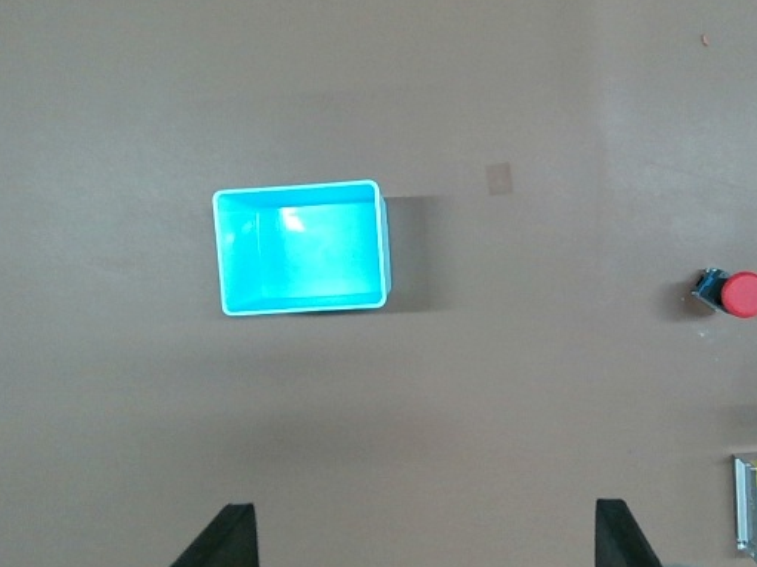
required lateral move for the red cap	right
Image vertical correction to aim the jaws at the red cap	up
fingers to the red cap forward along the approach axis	31.2 cm
